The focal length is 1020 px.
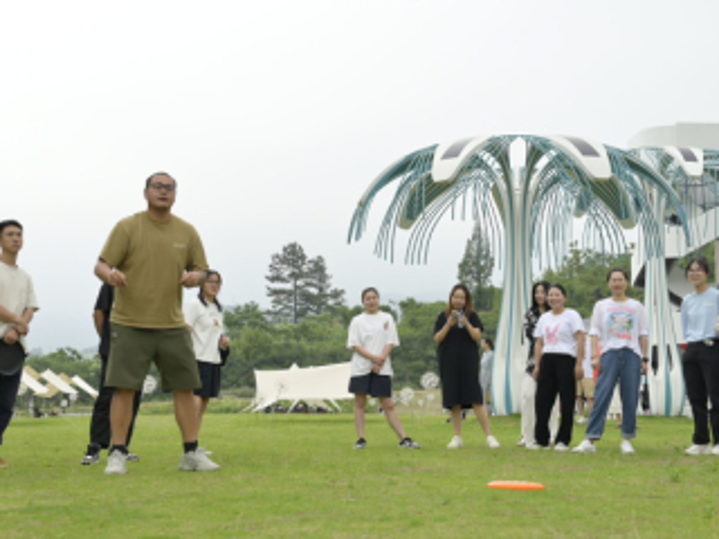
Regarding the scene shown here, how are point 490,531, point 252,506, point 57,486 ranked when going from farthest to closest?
point 57,486 → point 252,506 → point 490,531

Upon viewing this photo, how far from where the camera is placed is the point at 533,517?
502 centimetres

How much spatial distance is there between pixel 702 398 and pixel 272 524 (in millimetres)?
6101

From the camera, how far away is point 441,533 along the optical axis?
4.55 metres

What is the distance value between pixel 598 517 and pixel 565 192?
50.4ft

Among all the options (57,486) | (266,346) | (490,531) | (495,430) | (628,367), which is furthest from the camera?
(266,346)

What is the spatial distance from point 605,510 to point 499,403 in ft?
49.8

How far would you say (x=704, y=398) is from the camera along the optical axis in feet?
32.0

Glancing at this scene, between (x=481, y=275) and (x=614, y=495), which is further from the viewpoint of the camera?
(x=481, y=275)

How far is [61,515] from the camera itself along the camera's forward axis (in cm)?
517

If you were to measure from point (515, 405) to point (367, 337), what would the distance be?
421 inches

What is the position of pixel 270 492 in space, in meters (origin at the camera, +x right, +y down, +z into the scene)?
(-0.53, 1.34, 6.13)

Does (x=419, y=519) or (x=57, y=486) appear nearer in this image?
(x=419, y=519)

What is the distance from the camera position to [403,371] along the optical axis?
200ft

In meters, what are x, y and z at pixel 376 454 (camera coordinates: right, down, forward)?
(0.16, 1.73, 9.53)

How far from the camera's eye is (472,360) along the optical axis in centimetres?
1021

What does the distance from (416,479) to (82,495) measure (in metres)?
2.21

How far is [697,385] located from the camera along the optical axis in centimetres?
966

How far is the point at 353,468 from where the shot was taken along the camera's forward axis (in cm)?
787

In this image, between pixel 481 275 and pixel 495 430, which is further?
pixel 481 275

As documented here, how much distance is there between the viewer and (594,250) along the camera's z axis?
19603 millimetres

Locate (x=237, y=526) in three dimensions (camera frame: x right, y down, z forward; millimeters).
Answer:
(-569, 1198, 4779)

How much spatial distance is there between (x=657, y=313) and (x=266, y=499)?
18.6 m
